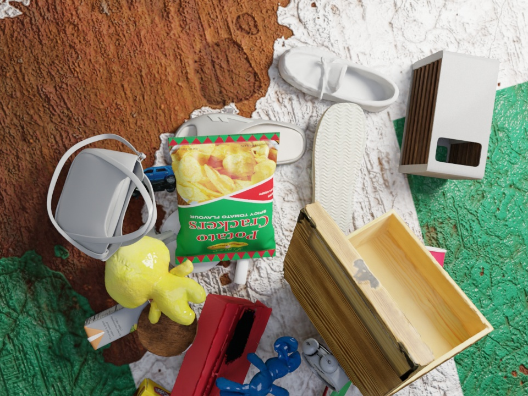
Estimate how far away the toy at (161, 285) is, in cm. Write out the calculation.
Opposite edges: (105, 262), (195, 319)
Physical span ≈ 18.8 cm
Span in the image = √((195 − 105)² + (319 − 262)²) = 107 px
Focal length ≈ 500 px
Depth = focal length × physical span ÷ span in the image = 500 × 18.8 ÷ 107 = 87.9 cm
